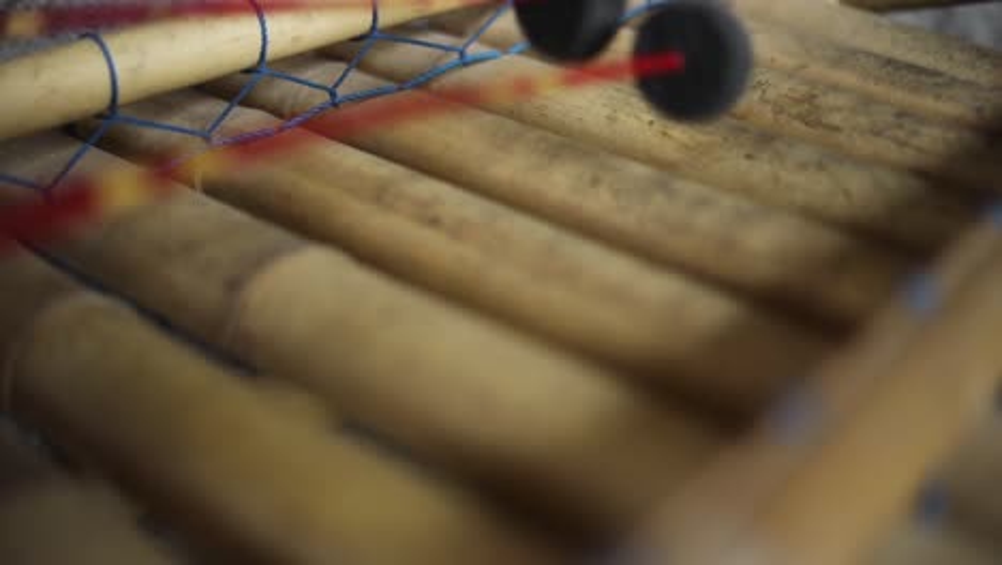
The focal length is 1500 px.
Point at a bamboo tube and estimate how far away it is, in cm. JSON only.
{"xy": [504, 260], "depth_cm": 51.1}
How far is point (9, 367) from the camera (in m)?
0.482
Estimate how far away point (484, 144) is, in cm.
59.1
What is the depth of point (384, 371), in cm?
46.4
